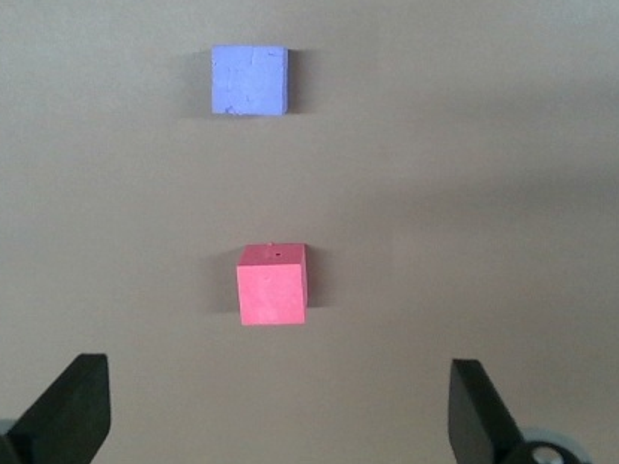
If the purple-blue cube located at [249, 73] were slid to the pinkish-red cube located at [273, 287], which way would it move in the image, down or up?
Down
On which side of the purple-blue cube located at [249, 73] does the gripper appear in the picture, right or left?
Right
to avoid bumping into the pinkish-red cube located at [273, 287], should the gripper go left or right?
Right
